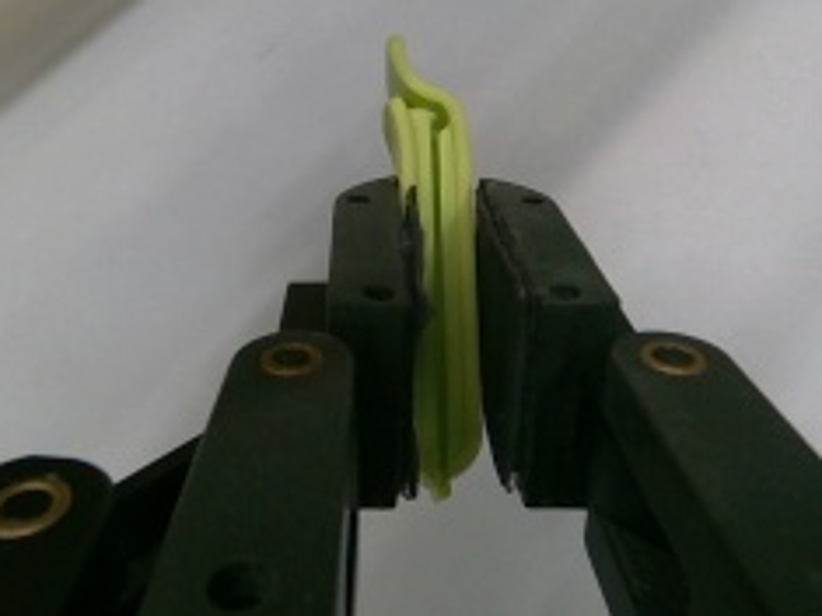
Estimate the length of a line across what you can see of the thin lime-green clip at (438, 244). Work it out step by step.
Real size ≈ 4.8 cm
Edge pixels: (422, 79), (460, 470)
Apparent size = √((460 - 422)² + (470 - 79)²) = 393 px
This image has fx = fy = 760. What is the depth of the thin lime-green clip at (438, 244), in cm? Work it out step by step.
Distance = focal length · real size / apparent size = 760 · 4.8 / 393 = 9.3 cm
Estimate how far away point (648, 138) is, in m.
0.15
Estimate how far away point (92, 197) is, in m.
0.16
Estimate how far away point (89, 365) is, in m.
0.14
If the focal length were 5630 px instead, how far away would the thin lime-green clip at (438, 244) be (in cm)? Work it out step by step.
Distance = focal length · real size / apparent size = 5630 · 4.8 / 393 = 68.8 cm
